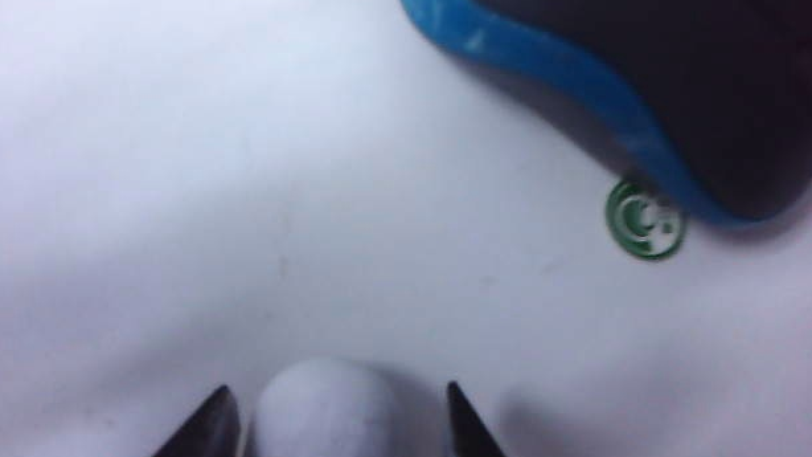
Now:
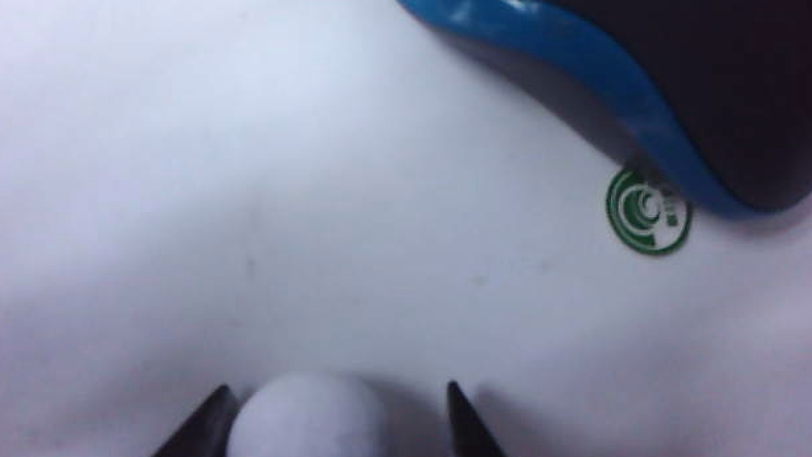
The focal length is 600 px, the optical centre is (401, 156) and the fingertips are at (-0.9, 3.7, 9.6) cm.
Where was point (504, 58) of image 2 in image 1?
[512, 80]
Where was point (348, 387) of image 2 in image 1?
[361, 374]
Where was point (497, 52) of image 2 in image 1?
[506, 74]
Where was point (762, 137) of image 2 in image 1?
[746, 154]
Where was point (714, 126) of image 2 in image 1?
[702, 144]
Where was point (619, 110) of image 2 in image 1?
[615, 128]
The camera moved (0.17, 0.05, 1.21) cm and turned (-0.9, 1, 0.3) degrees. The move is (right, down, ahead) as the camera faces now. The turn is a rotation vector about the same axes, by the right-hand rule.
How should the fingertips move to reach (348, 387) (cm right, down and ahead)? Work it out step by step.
Match in image 1: (361, 374)
Lens distortion: small
Corrected for the turn = (361, 374) rotated by (0.9, -1, -0.3) degrees = (352, 364)
Shift in y = 364 - 387 = -23 px
Pixels from centre = 364 - 156 = 208 px
Depth = (focal length · move down - pixels from centre · move ahead) / shift = (600 · 0.05 - 208 · 1.21) / (-23) = (30 - 251.68) / (-23) = -221.68 / (-23) = 9.6 cm
Right of the camera = (x - centre x) · depth / focal length = (348 - 401) · 9.6 / 600 = -0.8 cm
Down from the camera = (y - centre y) · depth / focal length = (387 - 156) · 9.6 / 600 = 3.7 cm
Offset = (right, down, depth) - fingertips = (-0.8, 3.7, 9.6) - (-0.9, 3.7, 9.6) = (0.1, 0.0, 0.0) cm
Would the fingertips close on that exact spot? yes
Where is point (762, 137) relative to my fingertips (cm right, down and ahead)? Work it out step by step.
Match in image 1: (746, 154)
Lens distortion: small
Corrected for the turn = (746, 154) rotated by (0.9, -1, -0.3) degrees = (732, 143)
Shift in x = 732 - 762 = -30 px
Pixels from centre = 732 - 401 = 331 px
Depth = (focal length · move right - pixels from centre · move ahead) / shift = (600 · 0.17 - 331 · 1.21) / (-30) = (102 - 400.51) / (-30) = -298.51 / (-30) = 10.0 cm
Right of the camera = (x - centre x) · depth / focal length = (762 - 401) · 10.0 / 600 = 6.0 cm
Down from the camera = (y - centre y) · depth / focal length = (137 - 156) · 10.0 / 600 = -0.3 cm
Offset = (right, down, depth) - fingertips = (6.0, -0.3, 10.0) - (-0.9, 3.7, 9.6) = (6.9, -4.0, 0.4) cm
Would the fingertips close on that exact spot? no
